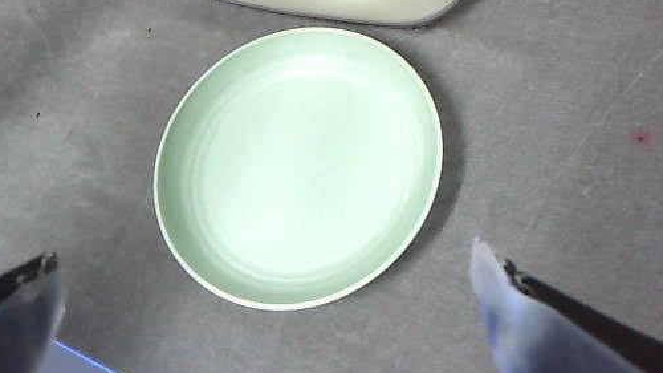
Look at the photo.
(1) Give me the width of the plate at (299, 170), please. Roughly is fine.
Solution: 19 centimeters or so.
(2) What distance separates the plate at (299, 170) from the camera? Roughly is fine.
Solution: The camera is 41 centimeters from the plate at (299, 170).
